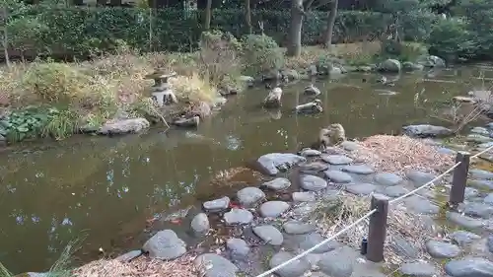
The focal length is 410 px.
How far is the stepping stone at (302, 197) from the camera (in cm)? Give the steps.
Opposite edges: (291, 196), (315, 196)
Physical size ≈ 22.6 cm
Size in the image = 315 - 291 = 24 px
Distance from the camera = focal length × physical size / size in the image = 410 × 22.6 / 24 = 386.1 cm
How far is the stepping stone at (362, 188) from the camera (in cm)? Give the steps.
Opposite edges: (345, 188), (375, 188)
Physical size ≈ 29.8 cm
Size in the image = 375 - 345 = 30 px
Distance from the camera = focal length × physical size / size in the image = 410 × 29.8 / 30 = 407.3 cm
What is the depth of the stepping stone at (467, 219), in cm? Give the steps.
Opposite edges: (446, 215), (483, 226)
Physical size ≈ 31.6 cm
Size in the image = √((483 - 446)² + (226 - 215)²) = 39 px
Distance from the camera = focal length × physical size / size in the image = 410 × 31.6 / 39 = 332.2 cm
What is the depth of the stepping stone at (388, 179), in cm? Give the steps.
Opposite edges: (374, 177), (402, 180)
Physical size ≈ 28.3 cm
Size in the image = √((402 - 374)² + (180 - 177)²) = 28 px
Distance from the camera = focal length × physical size / size in the image = 410 × 28.3 / 28 = 414.4 cm
